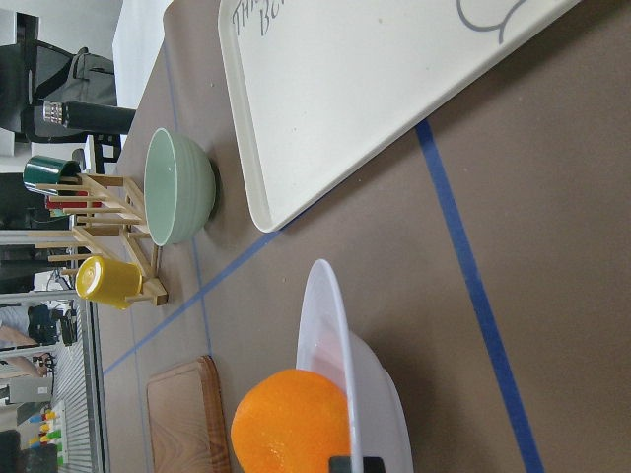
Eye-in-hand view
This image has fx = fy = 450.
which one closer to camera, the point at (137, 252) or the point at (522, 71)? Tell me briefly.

The point at (522, 71) is closest.

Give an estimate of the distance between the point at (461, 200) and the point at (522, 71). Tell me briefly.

That's roughly 6.8 cm.

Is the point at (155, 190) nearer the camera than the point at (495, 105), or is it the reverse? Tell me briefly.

The point at (495, 105) is the nearer one.

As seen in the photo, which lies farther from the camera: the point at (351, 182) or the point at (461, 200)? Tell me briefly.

My answer is the point at (351, 182).

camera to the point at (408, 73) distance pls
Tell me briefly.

27.0 cm.

